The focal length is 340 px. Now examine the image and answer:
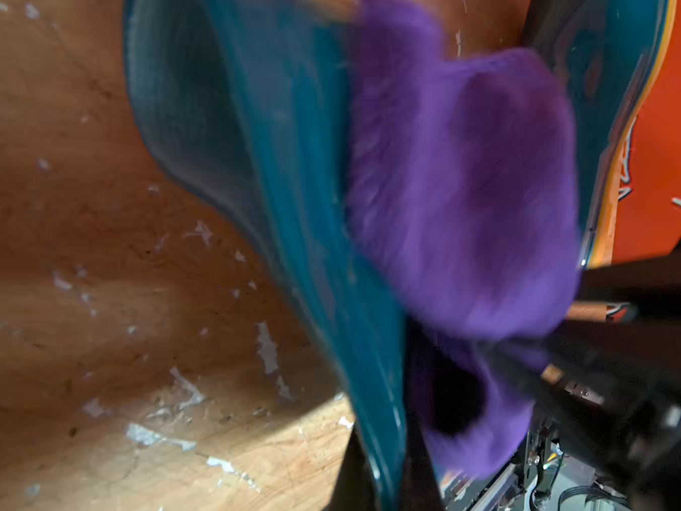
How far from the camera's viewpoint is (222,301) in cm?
12.3

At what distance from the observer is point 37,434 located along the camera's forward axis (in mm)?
99

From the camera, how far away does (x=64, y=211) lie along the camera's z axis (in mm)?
95

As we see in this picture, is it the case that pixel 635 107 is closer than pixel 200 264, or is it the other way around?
pixel 200 264

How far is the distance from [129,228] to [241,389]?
0.064m

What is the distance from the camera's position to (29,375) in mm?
97

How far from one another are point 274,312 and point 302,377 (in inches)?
1.25

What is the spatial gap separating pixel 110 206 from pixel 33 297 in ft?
0.086

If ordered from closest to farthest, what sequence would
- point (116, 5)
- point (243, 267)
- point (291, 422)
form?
point (116, 5)
point (243, 267)
point (291, 422)

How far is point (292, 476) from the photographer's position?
152 millimetres

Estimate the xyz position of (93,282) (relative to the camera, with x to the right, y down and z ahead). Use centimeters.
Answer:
(-6.5, 0.7, 10.1)

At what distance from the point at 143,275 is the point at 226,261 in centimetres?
2.4

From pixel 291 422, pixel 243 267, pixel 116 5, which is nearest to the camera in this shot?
pixel 116 5

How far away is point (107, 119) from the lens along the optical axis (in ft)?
0.320

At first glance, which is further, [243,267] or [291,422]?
[291,422]

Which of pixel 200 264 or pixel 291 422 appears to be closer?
pixel 200 264

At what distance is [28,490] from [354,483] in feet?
0.284

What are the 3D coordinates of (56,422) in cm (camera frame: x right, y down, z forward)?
(-7.3, 4.1, 10.1)

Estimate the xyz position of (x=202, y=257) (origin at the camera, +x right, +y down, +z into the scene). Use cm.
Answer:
(-4.4, 0.0, 11.7)

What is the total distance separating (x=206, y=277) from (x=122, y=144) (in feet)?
0.140

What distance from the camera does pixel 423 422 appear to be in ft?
0.403

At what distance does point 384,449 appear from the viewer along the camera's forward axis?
0.073 metres

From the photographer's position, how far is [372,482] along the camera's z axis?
7.3 centimetres
